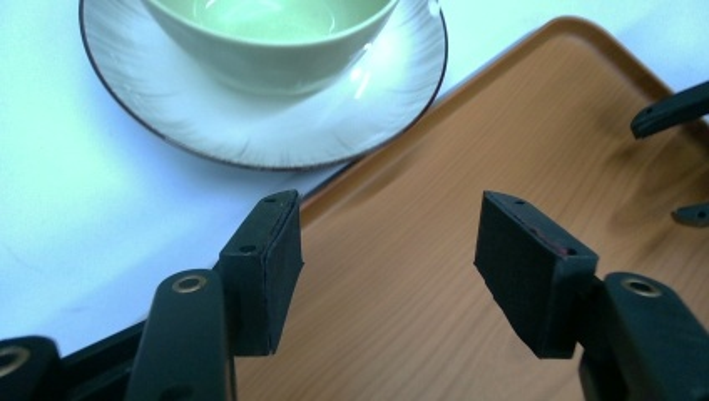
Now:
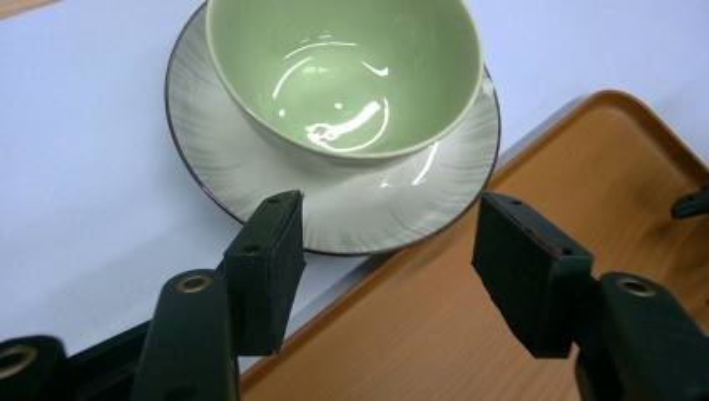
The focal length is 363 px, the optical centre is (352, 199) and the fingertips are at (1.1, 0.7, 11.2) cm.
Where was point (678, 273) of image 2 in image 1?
[645, 194]
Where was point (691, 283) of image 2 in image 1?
[659, 203]
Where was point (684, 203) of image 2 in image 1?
[643, 116]
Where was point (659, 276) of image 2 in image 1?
[625, 198]
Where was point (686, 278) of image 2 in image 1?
[654, 199]
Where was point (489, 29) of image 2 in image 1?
out of view
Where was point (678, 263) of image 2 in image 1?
[644, 184]
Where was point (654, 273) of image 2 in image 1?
[621, 193]
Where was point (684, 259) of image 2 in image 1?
[651, 181]
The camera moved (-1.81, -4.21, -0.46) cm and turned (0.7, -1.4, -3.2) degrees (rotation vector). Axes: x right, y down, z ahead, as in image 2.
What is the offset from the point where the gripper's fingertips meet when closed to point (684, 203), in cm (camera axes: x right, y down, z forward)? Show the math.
Same point in image 1: (643, 116)
Lens distortion: small
With the camera's turn undone = (643, 116) rotated by (-0.7, 1.4, 3.2) degrees = (661, 136)
Disparity in y = 136 − 203 = -67 px
Pixels from centre = 136 − 199 = -63 px
Depth = (focal length × move down − pixels from centre × move ahead) ÷ disparity = (363 × (-4.21) − (-63) × (-0.46)) ÷ (-67) = (-1528.23 − 28.98) ÷ (-67) = -1557.21 ÷ (-67) = 23.2 cm
Right of the camera ≈ 21.4 cm
Down from the camera ≈ 0.2 cm
Offset = (right, down, depth) − fingertips = (21.4, 0.2, 23.2) − (1.1, 0.7, 11.2) = (20.3, -0.5, 12.0) cm
Between the fingers? no
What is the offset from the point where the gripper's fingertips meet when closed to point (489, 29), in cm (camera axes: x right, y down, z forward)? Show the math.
Same point in image 1: out of view, so can't triangulate
Depth by eye ≈ 29.3 cm
Right of the camera ≈ 11.1 cm
Down from the camera ≈ -13.9 cm
Offset = (right, down, depth) − fingertips = (11.1, -13.9, 29.3) − (1.1, 0.7, 11.2) = (10.0, -14.6, 18.1) cm
Between the fingers? no
